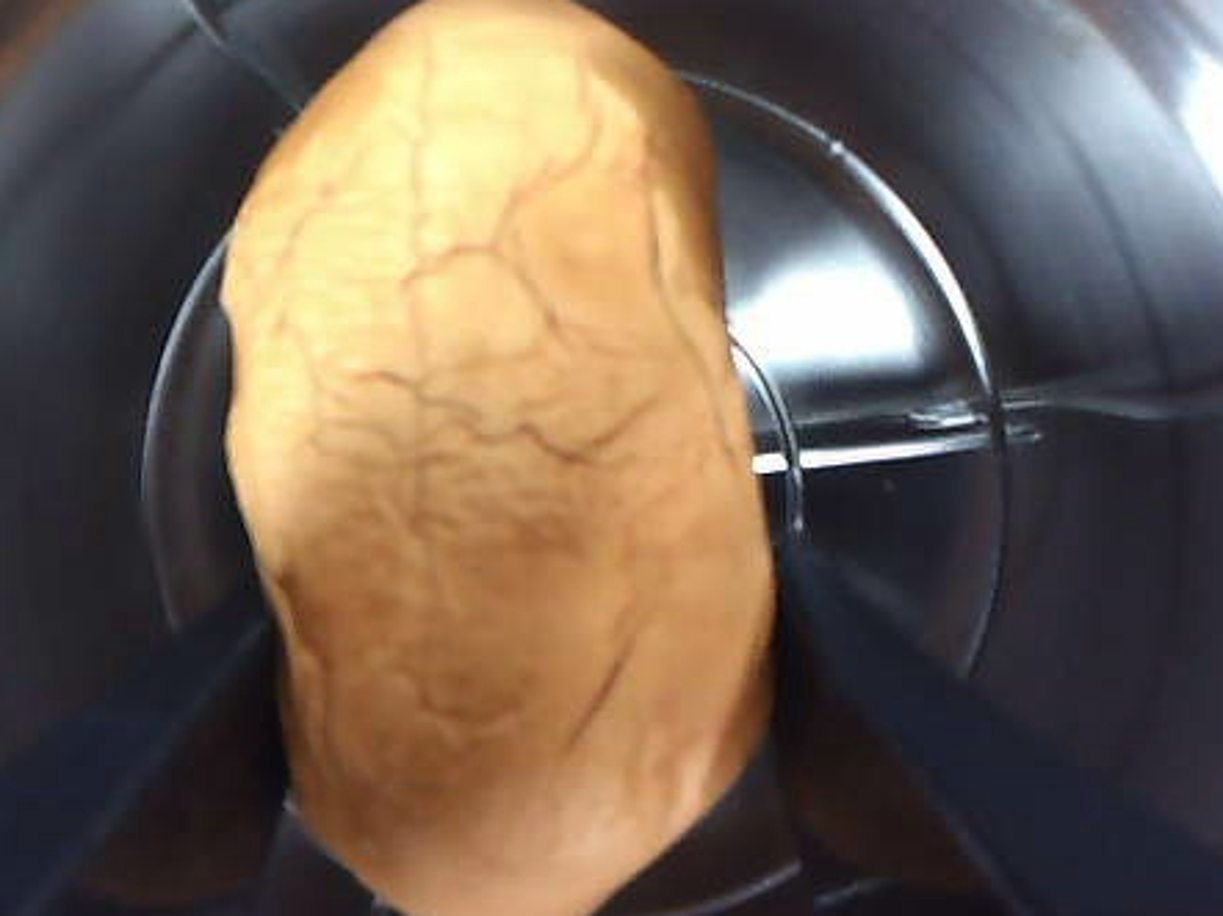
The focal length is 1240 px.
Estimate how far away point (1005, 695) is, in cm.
15.6
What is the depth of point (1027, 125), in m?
0.133
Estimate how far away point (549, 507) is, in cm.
10.4
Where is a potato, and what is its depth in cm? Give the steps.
Position in the image: (499, 452)
Opposite edges: (239, 503), (748, 425)
Apparent size = √((748 - 239)² + (503 - 425)²) = 515 px
True size ≈ 4.5 cm
Depth = focal length · true size / apparent size = 1240 · 4.5 / 515 = 10.8 cm
